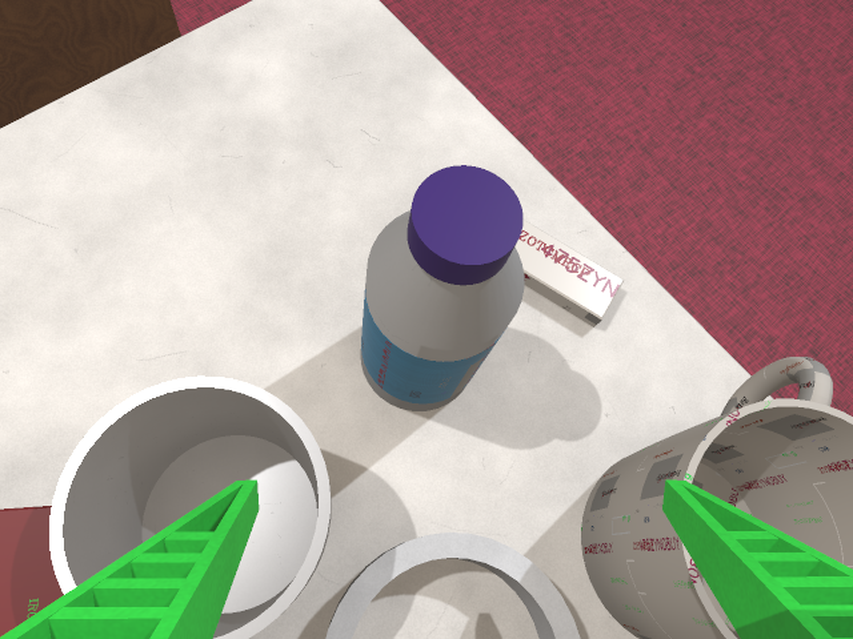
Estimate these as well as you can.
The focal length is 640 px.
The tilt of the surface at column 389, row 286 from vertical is 26°.
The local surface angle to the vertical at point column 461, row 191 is 90°.
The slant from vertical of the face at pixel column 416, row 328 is 27°.
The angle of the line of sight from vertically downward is 22°.
